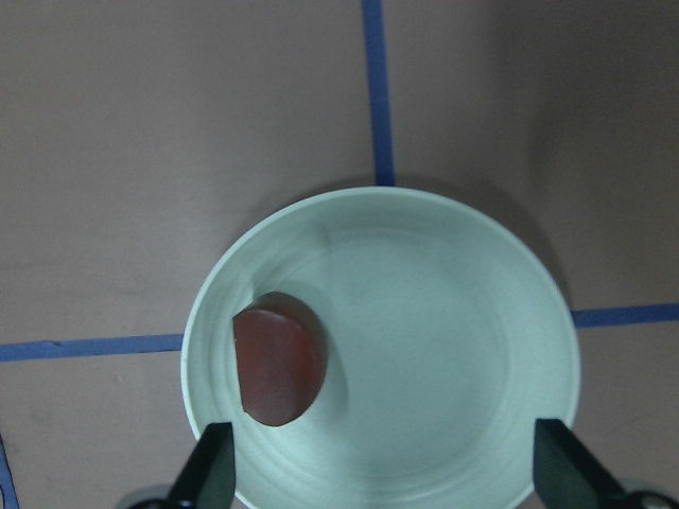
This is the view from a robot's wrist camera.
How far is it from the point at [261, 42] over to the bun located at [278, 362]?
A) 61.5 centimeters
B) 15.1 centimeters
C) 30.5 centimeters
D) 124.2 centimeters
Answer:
B
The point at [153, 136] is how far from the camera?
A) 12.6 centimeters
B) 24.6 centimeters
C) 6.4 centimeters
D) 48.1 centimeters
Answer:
B
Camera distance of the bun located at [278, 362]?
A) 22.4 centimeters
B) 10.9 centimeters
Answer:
A
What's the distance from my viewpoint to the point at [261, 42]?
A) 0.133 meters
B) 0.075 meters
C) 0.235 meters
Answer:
C
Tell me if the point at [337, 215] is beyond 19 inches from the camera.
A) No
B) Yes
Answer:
A
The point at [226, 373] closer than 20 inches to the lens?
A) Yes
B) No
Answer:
A
